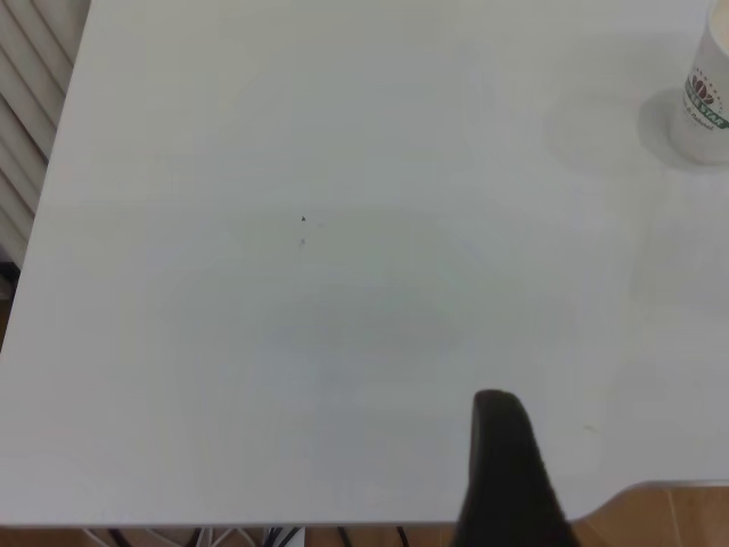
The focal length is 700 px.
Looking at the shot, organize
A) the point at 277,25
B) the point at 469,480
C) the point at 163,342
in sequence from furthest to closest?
the point at 277,25 > the point at 163,342 > the point at 469,480

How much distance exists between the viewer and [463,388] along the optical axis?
0.497 meters

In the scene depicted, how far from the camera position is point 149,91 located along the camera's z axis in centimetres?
63.1

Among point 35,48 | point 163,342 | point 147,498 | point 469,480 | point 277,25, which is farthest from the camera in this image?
point 35,48

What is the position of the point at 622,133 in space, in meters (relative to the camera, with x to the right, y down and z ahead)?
(0.212, -0.126, 0.596)

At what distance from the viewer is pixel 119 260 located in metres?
0.553

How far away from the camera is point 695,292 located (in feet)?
1.727

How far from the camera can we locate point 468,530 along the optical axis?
0.083 meters

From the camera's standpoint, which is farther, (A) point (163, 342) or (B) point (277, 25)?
(B) point (277, 25)

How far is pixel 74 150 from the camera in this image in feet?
1.978

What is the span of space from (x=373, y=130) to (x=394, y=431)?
0.265 meters

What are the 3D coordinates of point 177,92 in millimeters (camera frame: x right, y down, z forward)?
(-175, -170, 630)

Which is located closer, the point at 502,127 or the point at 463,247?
the point at 463,247

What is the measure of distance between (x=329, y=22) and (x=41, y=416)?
0.426 meters

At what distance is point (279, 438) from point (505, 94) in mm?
356

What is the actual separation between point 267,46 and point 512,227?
0.951 feet

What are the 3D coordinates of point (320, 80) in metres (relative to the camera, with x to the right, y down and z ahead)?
(-0.047, -0.182, 0.633)

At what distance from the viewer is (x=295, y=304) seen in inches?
20.89

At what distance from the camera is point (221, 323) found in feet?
1.724

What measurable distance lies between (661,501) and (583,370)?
2.955ft

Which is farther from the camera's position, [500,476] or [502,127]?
[502,127]

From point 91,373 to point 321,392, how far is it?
16.8 cm

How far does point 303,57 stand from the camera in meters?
0.646
